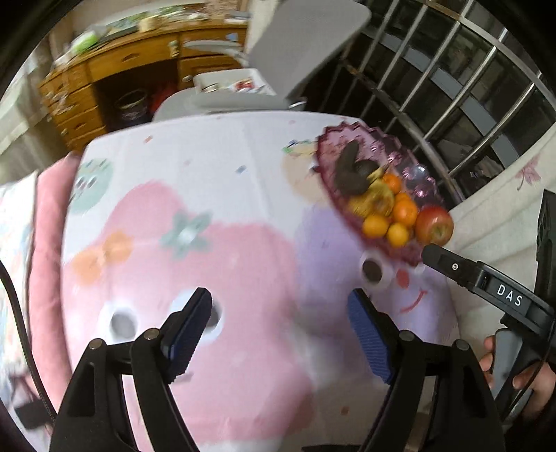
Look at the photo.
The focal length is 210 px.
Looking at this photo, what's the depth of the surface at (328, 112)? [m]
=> 0.774
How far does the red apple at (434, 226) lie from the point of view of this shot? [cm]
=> 23.7
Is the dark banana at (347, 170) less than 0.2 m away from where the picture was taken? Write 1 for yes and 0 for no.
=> 0
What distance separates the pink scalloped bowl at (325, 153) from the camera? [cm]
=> 30.1
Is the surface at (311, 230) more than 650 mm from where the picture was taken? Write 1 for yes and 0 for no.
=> 0
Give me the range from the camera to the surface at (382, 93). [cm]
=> 48.6
